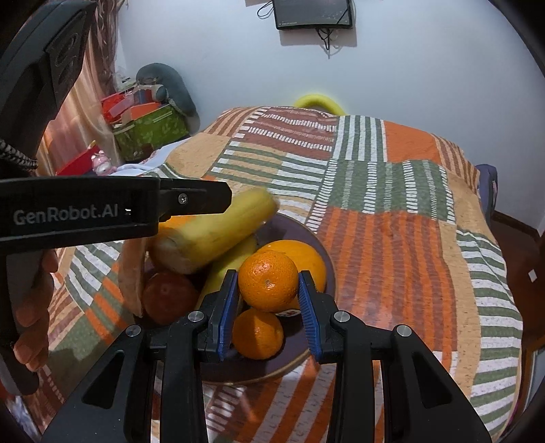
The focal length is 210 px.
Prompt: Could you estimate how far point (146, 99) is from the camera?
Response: It's about 1102 millimetres away.

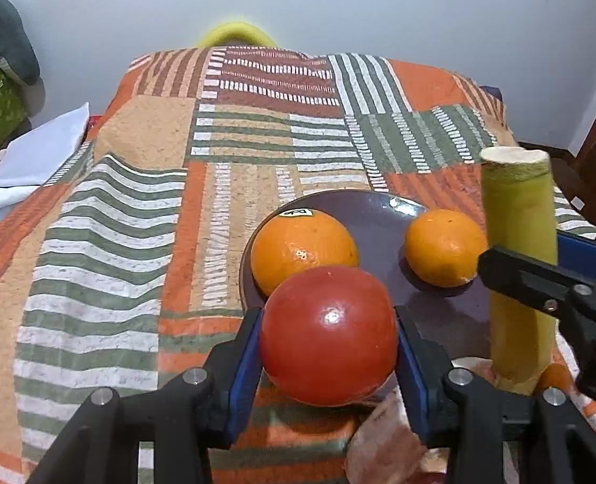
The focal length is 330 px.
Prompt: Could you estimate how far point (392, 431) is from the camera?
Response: It's about 129 millimetres away.

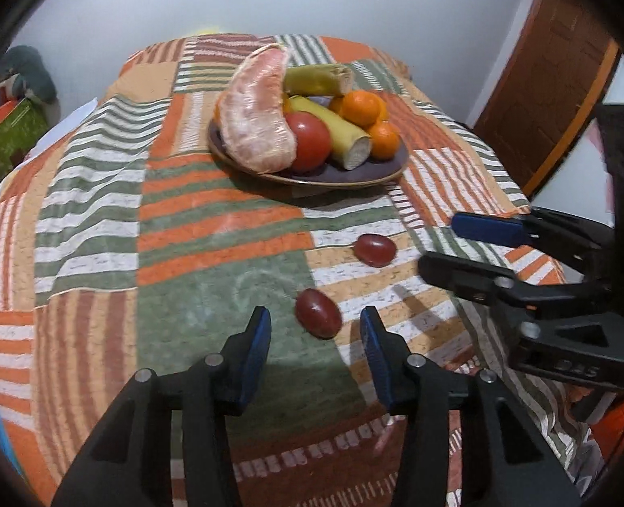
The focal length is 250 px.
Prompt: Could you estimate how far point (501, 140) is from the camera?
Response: It's about 1398 millimetres away.

